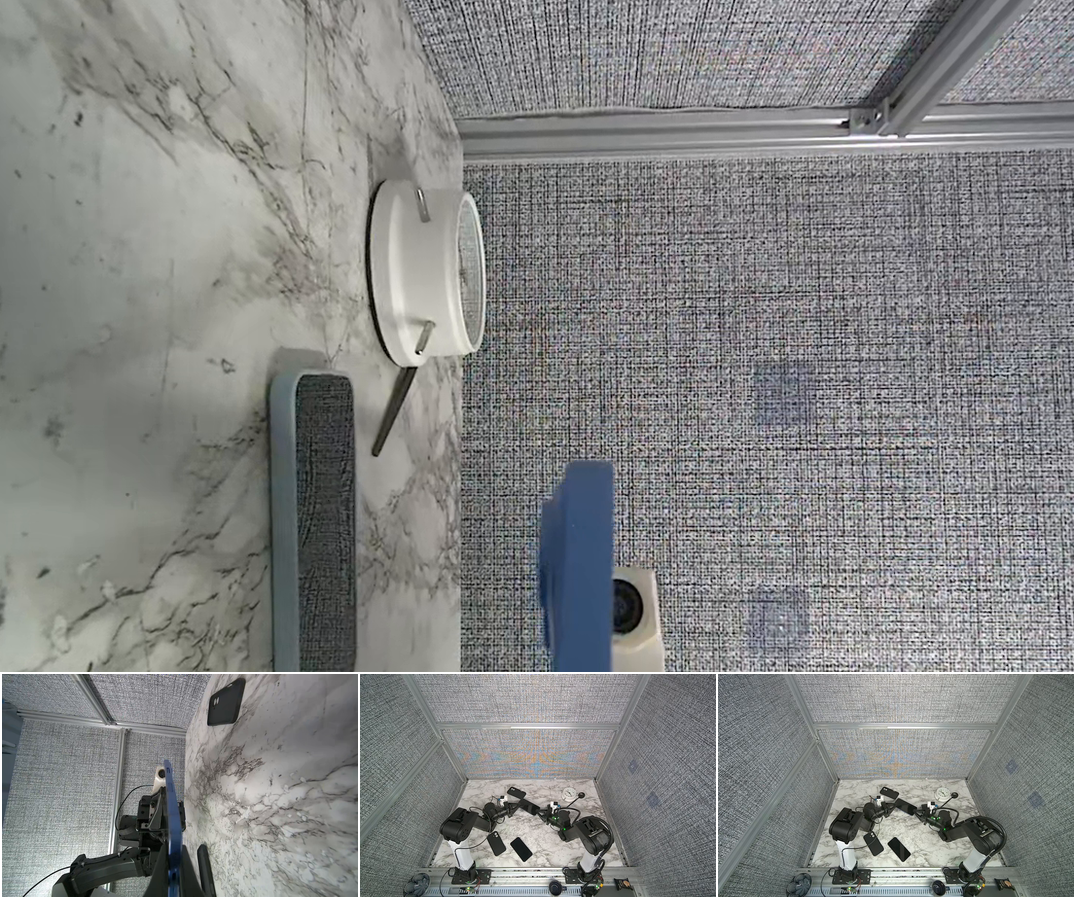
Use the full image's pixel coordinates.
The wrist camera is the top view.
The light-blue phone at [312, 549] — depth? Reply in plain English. The light-blue phone at [312, 549] sits about 300 millimeters away.
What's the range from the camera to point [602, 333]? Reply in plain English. Approximately 773 millimeters.
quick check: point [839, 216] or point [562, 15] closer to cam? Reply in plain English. The nearer one is point [562, 15].
